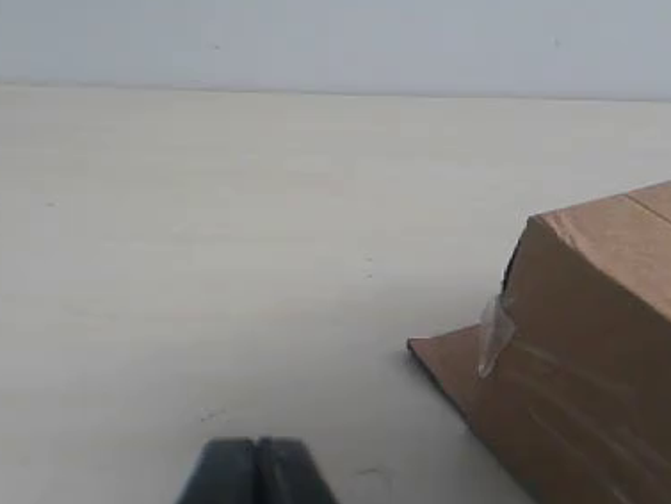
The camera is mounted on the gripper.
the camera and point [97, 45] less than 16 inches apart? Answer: no
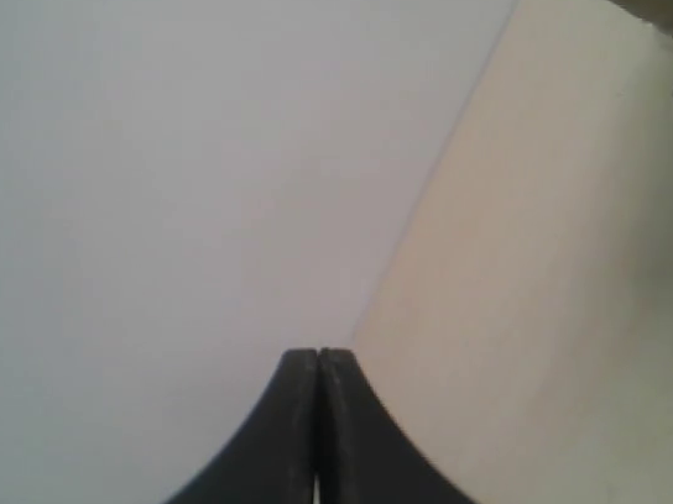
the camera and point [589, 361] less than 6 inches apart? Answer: no
